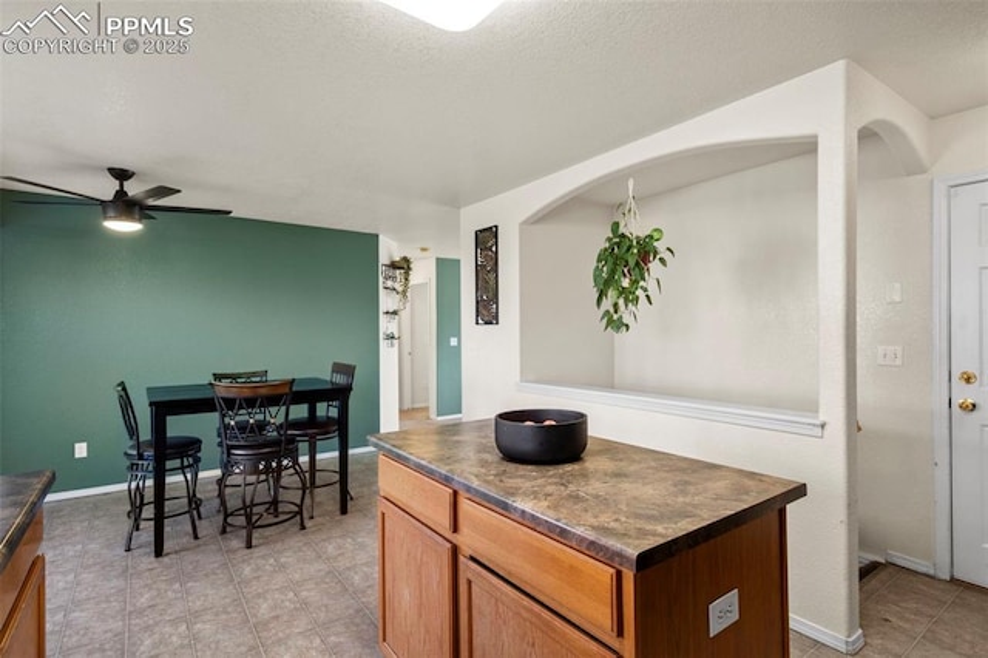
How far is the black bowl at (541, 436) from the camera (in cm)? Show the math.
Opposite edges: (493, 436), (588, 436)
Physical size ~ 29.2 cm
Apparent size = 588 - 493 = 95 px
Focal length ~ 500 px
Distance = focal length * physical size / apparent size = 500 * 29.2 / 95 = 153.7 cm
